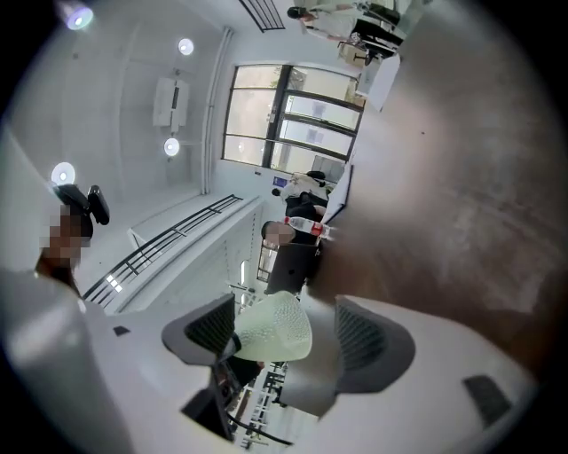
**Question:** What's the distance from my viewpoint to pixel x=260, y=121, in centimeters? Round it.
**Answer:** 345

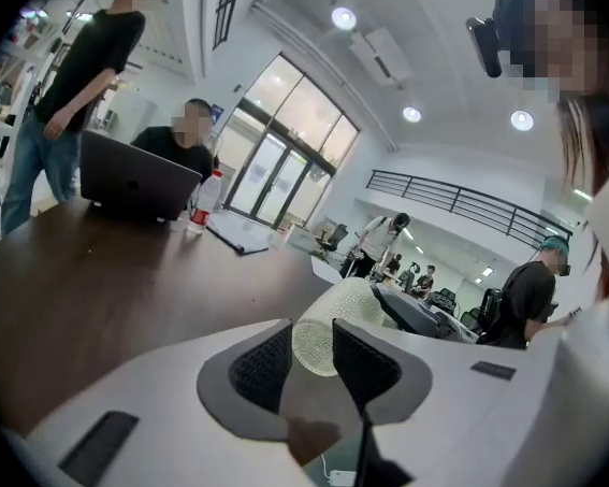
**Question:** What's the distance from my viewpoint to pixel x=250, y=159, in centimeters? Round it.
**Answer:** 365

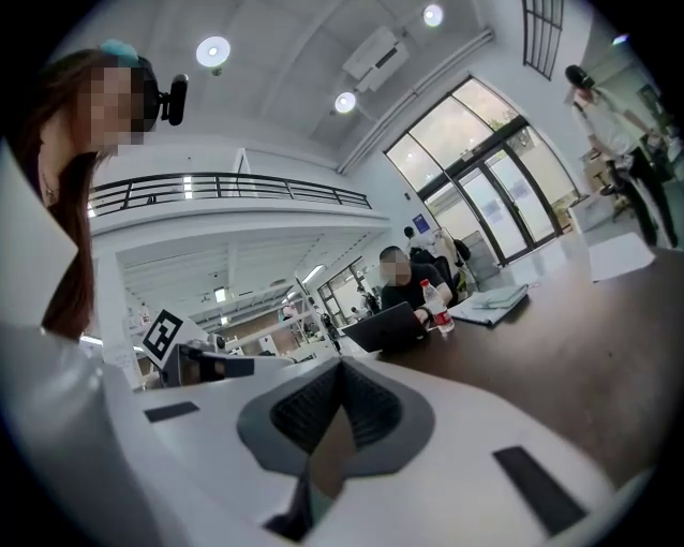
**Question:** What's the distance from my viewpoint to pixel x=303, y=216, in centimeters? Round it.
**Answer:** 244

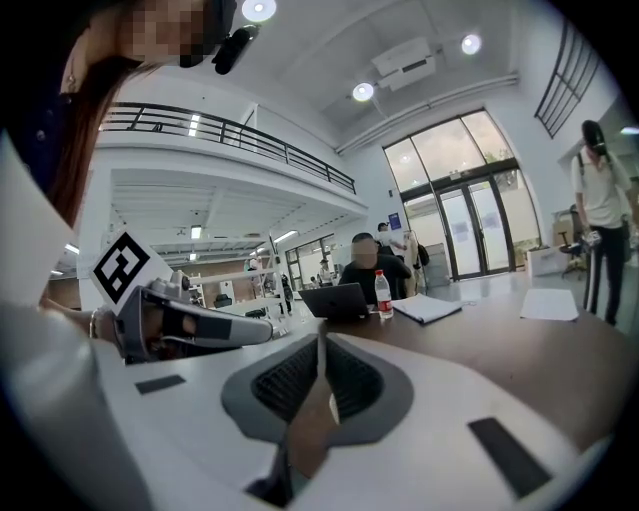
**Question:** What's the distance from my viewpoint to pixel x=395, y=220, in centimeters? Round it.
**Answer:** 368

